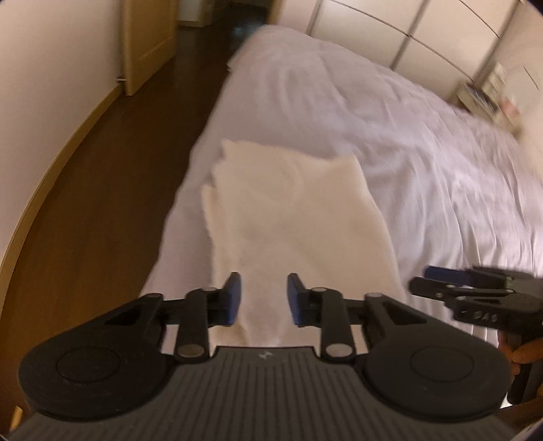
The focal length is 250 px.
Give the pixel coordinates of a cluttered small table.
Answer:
(492, 95)

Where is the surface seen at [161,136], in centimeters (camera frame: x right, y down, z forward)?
(-57.2, -46.1, 125.5)

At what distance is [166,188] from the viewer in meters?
1.092

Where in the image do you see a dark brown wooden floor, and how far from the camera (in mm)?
(112,190), 1010 mm

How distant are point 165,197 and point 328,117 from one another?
2.676 ft

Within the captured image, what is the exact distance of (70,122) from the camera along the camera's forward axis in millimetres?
924

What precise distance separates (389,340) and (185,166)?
124.1cm

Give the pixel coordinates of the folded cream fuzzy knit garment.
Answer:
(292,217)

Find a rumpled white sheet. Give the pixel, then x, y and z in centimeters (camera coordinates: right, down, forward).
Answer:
(390, 142), at (29.2, -18.1, 51.9)

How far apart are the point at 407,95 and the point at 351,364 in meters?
1.108

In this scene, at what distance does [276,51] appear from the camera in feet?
2.228

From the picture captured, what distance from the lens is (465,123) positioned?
99.0cm

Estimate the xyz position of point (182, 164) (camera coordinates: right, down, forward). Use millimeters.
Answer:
(-411, -280, 1190)

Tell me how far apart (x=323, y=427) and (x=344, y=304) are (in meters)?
0.056

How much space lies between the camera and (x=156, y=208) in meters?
1.029

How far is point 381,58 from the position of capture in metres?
1.772

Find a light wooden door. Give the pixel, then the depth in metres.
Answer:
(149, 41), 1.329 metres

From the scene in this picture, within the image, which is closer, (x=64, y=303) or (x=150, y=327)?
(x=150, y=327)

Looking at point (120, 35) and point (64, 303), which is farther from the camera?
point (120, 35)

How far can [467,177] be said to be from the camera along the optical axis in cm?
62.4

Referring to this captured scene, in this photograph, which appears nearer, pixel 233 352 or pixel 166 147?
pixel 233 352

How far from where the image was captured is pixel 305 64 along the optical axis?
2.171 feet
